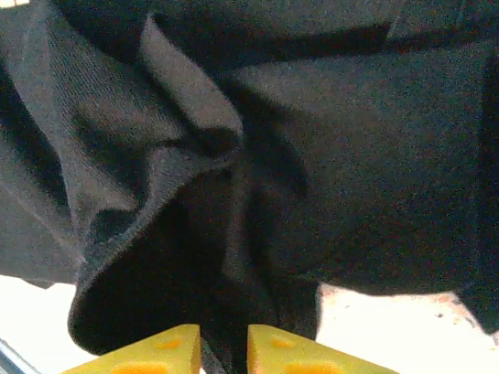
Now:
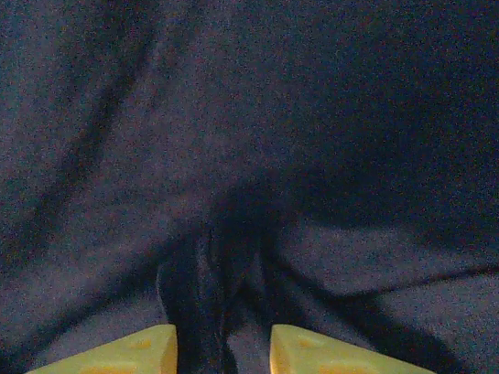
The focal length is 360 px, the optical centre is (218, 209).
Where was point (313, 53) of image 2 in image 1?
out of view
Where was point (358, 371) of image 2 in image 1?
on the gripper
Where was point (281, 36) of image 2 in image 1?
out of view
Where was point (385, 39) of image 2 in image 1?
out of view
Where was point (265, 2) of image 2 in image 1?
out of view
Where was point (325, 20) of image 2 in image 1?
out of view
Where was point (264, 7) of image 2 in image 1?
out of view
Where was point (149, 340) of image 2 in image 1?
on the gripper
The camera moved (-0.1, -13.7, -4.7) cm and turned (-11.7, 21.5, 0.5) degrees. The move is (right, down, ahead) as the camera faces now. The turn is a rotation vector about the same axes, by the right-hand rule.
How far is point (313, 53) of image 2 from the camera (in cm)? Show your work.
In image 1: out of view, so can't triangulate
Depth ≈ 11.8 cm
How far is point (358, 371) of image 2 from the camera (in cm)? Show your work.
In image 1: it moves with the camera, so can't triangulate
Depth ≈ 7.0 cm
